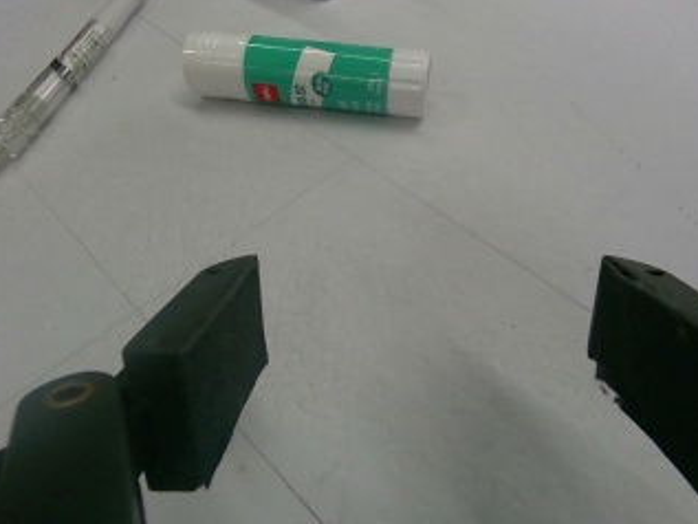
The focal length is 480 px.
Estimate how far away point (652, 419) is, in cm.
8.1
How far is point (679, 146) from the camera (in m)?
0.189
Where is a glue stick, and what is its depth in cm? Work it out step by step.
Location: (324, 75)
Edges: (184, 62), (425, 85)
Apparent size = sqrt((425 - 184)^2 + (85 - 62)^2) = 242 px
True size: about 9.5 cm
Distance from the camera = focal length * true size / apparent size = 480 * 9.5 / 242 = 18.8 cm
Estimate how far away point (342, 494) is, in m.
0.116
